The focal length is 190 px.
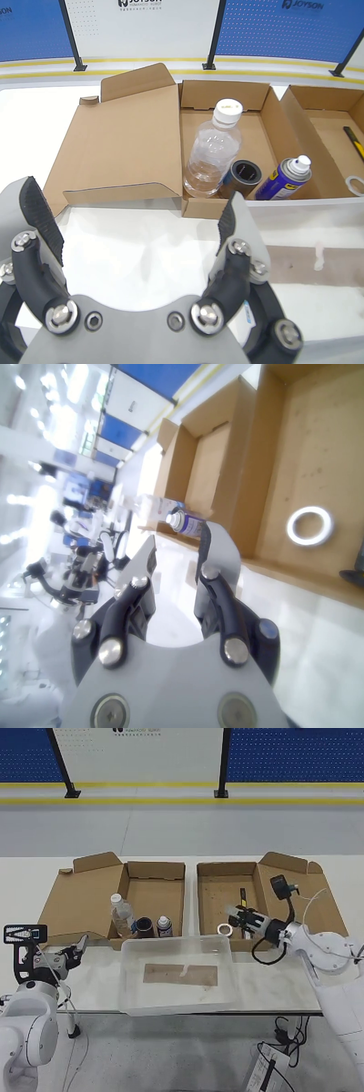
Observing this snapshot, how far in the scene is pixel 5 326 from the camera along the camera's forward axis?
0.059 metres

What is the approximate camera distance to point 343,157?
48.8 cm

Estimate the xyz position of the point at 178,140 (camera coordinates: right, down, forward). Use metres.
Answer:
(-0.007, -0.077, 0.366)

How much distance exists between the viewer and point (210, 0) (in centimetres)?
176.2

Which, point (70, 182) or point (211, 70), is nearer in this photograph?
point (70, 182)

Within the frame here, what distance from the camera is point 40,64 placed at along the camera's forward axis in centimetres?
200.5

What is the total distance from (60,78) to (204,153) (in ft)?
7.967

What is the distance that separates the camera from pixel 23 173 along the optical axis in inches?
13.92

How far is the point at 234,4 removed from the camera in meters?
1.811

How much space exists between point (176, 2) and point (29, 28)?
153.4 cm

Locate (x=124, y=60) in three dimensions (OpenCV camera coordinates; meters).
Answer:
(-0.646, -1.395, 2.107)

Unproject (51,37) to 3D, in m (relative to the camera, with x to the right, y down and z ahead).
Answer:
(-1.366, -1.568, 1.787)

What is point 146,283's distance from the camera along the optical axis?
28.7cm

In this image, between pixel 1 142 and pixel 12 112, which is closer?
pixel 1 142

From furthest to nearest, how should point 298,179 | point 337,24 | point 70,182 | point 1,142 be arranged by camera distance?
1. point 337,24
2. point 1,142
3. point 70,182
4. point 298,179

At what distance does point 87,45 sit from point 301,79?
7.651 feet

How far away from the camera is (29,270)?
0.064 meters

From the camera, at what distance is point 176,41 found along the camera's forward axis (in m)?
2.028

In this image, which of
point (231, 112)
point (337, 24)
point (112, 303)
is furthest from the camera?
point (337, 24)

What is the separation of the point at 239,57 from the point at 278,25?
0.422 meters

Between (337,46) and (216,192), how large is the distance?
2.840m

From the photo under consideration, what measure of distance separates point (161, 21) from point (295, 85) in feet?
6.404

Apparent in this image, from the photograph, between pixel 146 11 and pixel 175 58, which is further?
pixel 175 58
